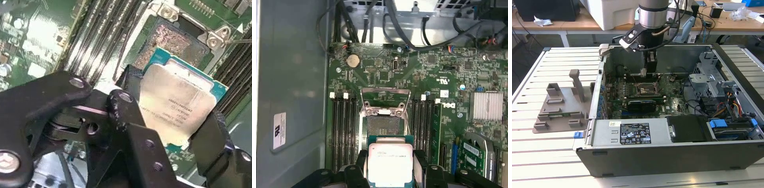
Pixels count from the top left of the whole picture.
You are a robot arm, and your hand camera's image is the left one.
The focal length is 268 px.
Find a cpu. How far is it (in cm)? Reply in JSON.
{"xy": [176, 102], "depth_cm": 14.7}
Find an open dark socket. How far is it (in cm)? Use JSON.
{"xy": [175, 41], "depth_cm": 22.6}
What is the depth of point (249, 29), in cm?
22.6
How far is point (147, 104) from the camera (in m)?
0.148
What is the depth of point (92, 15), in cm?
21.5
